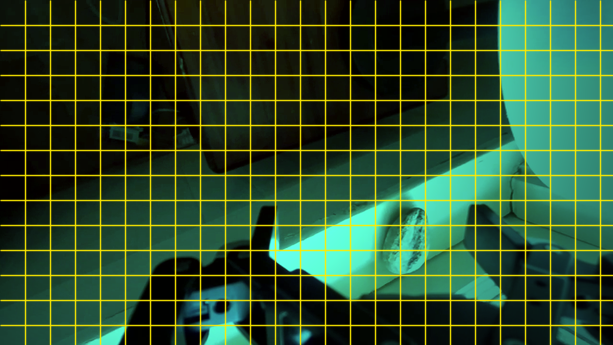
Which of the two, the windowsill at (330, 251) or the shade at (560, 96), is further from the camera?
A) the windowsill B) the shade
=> A) the windowsill
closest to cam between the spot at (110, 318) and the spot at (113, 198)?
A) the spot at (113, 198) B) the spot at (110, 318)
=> B) the spot at (110, 318)
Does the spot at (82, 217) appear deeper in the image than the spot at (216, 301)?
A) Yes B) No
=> A) Yes
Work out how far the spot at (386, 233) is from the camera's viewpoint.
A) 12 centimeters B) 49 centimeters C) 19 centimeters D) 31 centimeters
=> D) 31 centimeters
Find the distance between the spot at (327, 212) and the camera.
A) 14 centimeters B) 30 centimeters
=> B) 30 centimeters
